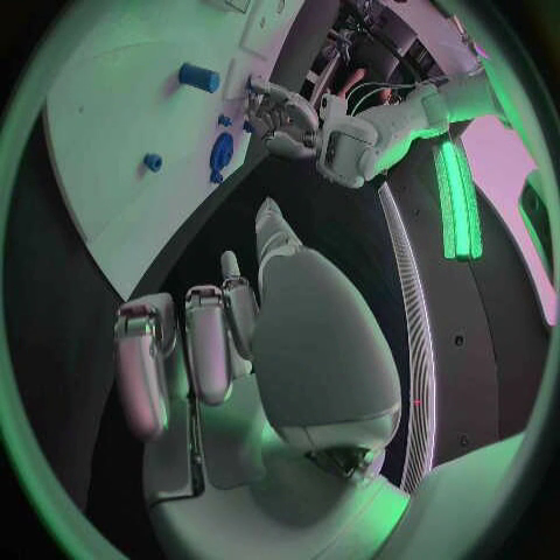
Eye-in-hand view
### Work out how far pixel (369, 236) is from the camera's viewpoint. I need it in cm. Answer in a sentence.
Pixel (369, 236) sits about 140.1 centimetres away.

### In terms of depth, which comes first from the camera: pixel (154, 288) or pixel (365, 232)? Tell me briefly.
pixel (154, 288)

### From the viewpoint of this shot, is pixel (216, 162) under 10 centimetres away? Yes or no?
no

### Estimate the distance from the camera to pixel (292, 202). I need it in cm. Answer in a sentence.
Pixel (292, 202) sits about 110.1 centimetres away.

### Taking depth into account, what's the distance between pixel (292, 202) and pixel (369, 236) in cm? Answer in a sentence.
My estimate is 88.5 centimetres.

